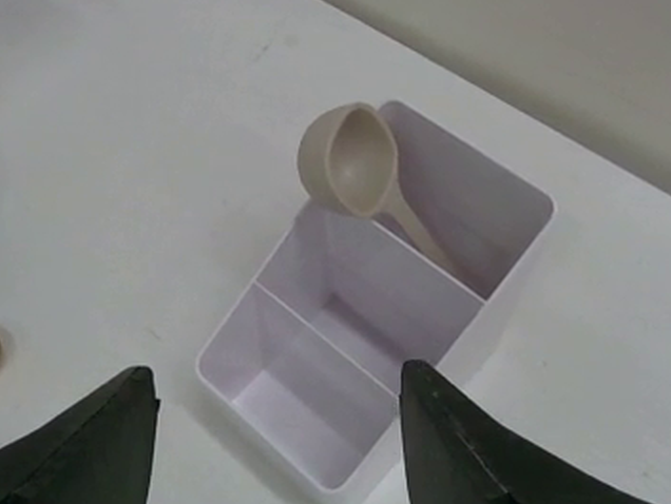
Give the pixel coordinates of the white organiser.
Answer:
(500, 269)

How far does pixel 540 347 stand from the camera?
0.426 m

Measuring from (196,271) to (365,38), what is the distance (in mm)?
217

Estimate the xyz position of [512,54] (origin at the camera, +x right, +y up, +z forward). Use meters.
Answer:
(0.114, 0.128, 0.496)

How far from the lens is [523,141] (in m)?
0.499

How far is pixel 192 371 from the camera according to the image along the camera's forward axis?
0.425 metres

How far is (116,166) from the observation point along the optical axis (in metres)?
0.502

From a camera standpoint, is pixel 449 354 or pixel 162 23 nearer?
pixel 449 354

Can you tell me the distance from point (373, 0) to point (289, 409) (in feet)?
1.001

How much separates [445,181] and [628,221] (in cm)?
16.9

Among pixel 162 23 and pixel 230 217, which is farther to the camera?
pixel 162 23

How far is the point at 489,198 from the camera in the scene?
341 millimetres

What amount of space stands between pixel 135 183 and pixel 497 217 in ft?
0.841

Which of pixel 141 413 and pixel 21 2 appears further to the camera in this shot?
pixel 21 2

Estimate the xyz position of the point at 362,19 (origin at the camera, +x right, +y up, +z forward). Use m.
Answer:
(0.019, 0.173, 0.569)

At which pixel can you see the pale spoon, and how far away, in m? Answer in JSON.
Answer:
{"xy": [348, 160], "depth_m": 0.322}

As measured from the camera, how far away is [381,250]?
13.77 inches

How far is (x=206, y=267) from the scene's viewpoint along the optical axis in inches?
18.13

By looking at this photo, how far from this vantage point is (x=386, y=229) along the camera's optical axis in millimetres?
356
